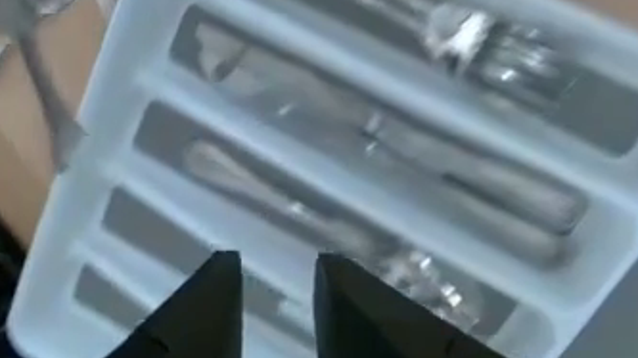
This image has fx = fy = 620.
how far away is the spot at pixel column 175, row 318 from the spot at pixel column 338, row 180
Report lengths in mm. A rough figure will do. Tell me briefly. ~255 millimetres
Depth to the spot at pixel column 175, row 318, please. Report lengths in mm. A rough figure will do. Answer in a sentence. Its depth is about 74 millimetres.
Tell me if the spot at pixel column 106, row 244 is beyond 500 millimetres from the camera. no
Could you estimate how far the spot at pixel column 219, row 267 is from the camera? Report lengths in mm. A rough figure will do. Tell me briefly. Depth: 93 millimetres.
